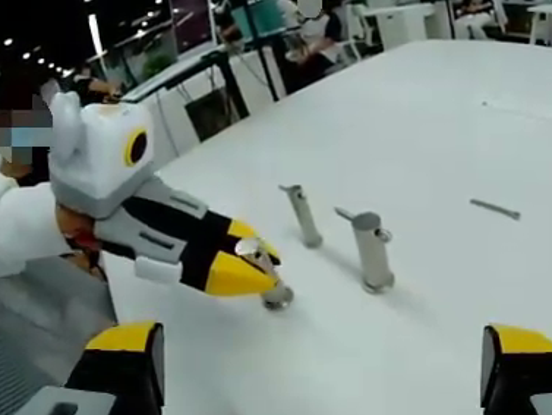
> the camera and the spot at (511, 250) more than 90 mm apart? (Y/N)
Y
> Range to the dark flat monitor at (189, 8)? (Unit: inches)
28.6 in or so.
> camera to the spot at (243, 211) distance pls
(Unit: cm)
Maybe 38.0 cm.
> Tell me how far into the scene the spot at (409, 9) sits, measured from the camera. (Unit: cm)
263.5 cm.
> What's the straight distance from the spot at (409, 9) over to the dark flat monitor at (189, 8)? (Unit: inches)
116.7 in
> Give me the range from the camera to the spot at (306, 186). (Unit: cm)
About 37.7 cm from the camera.
